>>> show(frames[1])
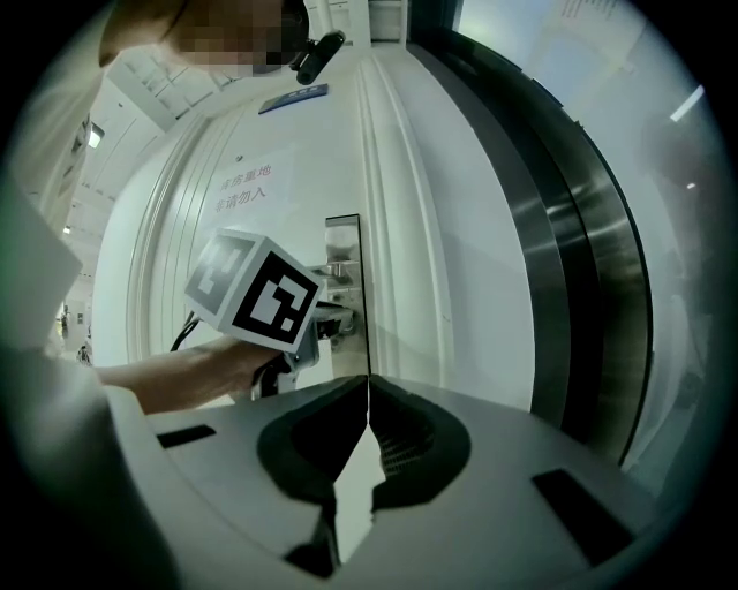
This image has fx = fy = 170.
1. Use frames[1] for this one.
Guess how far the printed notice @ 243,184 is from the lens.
Approximately 36.6 cm.
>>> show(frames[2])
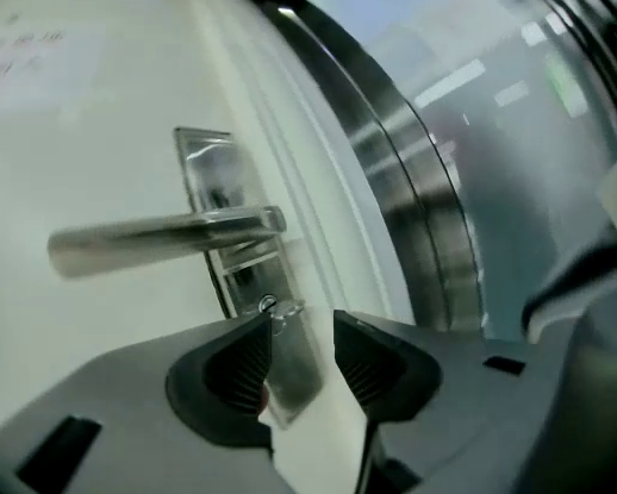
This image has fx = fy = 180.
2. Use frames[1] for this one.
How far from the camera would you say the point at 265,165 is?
36.9 cm.
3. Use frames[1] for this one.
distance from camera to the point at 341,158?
Maybe 35.4 cm.
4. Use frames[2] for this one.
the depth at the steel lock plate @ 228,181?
I'd estimate 15.5 cm.
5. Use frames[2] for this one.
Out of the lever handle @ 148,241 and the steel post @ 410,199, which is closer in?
The lever handle is closest.
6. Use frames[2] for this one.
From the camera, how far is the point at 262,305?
Its depth is about 15.1 cm.
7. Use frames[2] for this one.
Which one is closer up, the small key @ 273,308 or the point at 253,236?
It looks like the point at 253,236 is nearer.
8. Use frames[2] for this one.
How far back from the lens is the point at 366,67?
It's roughly 38.3 cm from the lens.
